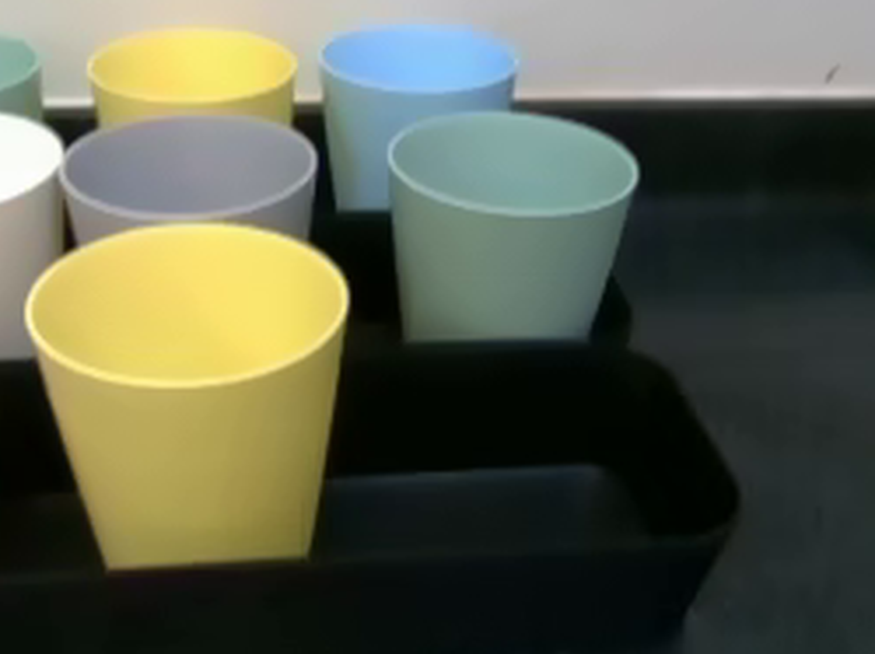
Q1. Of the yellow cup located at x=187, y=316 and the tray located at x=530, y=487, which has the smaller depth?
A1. The yellow cup.

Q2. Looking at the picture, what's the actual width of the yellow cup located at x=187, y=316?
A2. 6 centimetres.

